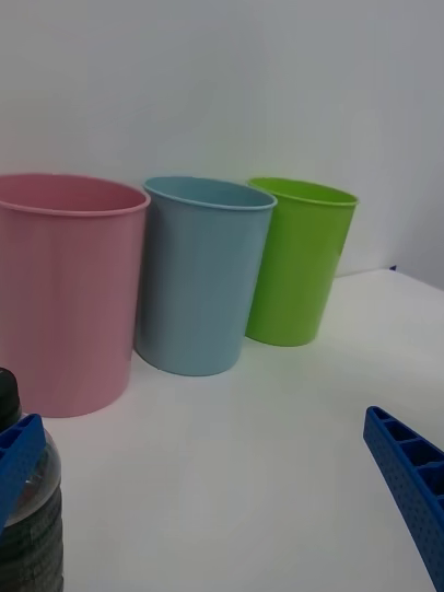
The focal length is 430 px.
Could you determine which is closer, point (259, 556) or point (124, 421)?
point (259, 556)

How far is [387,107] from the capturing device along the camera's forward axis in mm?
788

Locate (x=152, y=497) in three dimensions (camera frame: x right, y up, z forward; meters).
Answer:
(-0.060, -0.175, 0.368)

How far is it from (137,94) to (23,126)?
137 mm

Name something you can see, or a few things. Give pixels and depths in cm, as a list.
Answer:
- bottle [36, 563]: 23.3 cm

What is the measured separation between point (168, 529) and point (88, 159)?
0.401 meters

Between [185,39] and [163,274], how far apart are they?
0.282 meters

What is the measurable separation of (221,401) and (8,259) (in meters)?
0.280

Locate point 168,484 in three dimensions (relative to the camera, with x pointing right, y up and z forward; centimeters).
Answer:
(-4.8, -17.0, 38.4)

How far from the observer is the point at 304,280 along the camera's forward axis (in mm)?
607

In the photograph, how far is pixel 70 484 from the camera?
368 millimetres

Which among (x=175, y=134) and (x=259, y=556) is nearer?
(x=259, y=556)

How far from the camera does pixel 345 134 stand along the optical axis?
75.0cm

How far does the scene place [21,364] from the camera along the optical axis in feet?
1.335

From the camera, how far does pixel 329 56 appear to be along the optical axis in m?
0.654

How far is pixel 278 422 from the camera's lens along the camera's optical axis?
484 mm

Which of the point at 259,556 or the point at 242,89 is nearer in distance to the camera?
the point at 259,556

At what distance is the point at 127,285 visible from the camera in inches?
16.79
